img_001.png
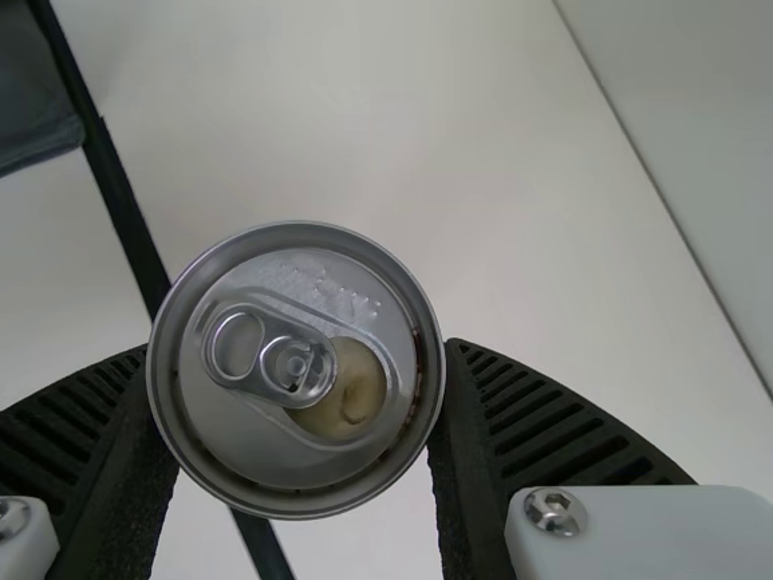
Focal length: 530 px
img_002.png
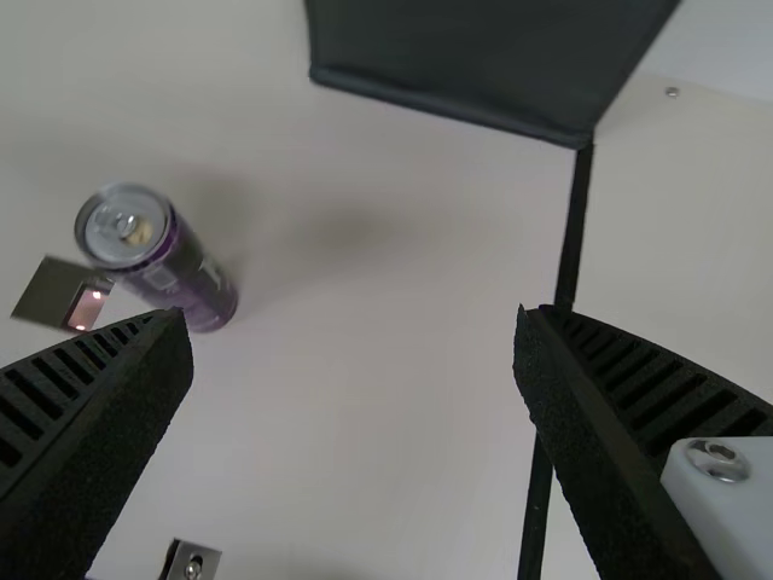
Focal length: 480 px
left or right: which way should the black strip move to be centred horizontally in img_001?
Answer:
right
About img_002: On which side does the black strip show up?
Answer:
right
